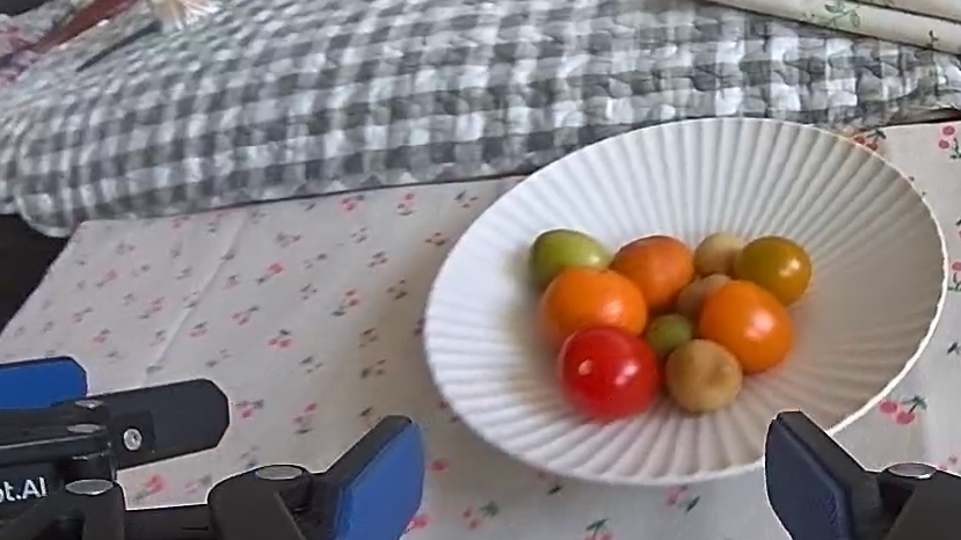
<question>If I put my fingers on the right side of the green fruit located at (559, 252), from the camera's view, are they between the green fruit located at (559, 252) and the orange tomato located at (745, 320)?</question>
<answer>yes</answer>
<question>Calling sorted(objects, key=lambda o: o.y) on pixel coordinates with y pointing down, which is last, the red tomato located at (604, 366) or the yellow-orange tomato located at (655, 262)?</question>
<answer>the red tomato</answer>
